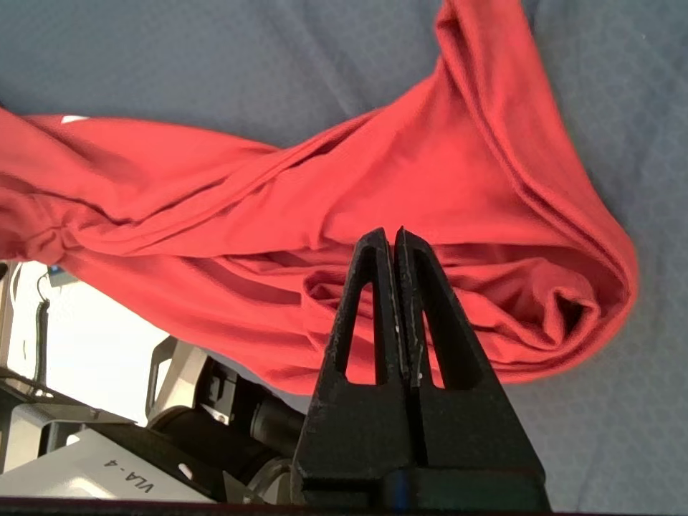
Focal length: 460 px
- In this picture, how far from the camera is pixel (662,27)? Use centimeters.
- It's roughly 17.5 cm from the lens.
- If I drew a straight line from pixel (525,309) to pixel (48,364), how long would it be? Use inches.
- Estimated: 57.8 in.
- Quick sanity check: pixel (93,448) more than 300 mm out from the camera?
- yep
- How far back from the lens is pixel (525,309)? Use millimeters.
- 189 mm from the camera.
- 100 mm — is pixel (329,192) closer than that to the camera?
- nope
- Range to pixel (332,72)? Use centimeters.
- It's roughly 24.0 cm from the lens.
